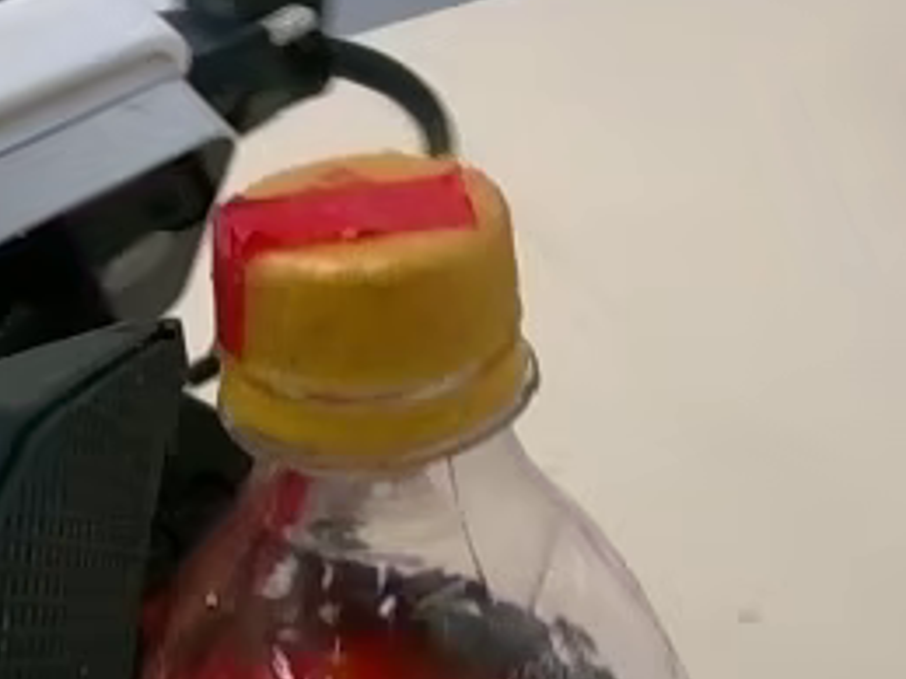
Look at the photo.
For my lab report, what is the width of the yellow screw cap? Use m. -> 0.027 m
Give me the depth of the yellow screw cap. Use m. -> 0.115 m
